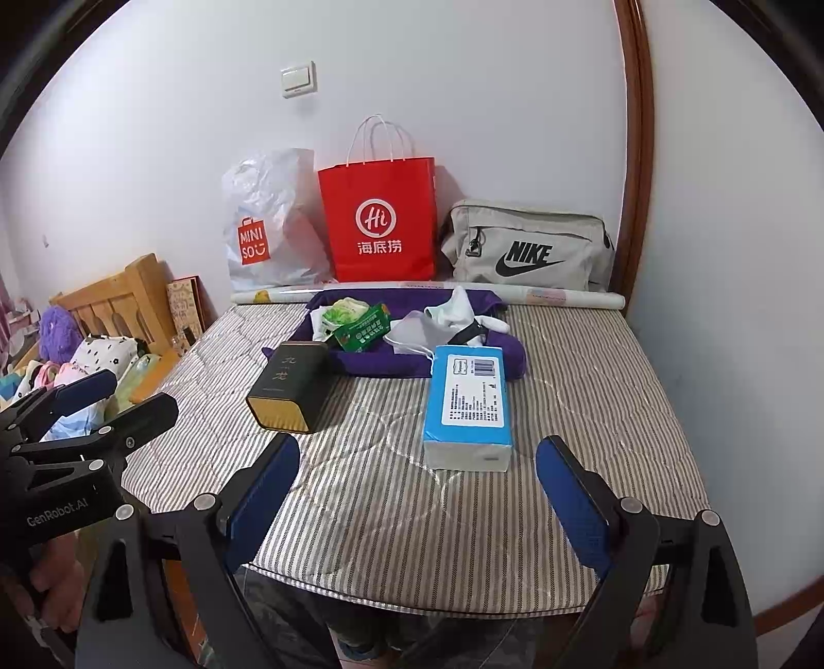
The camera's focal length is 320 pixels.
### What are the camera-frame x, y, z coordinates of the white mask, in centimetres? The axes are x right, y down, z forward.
(-1.0, -3.2, 49.2)

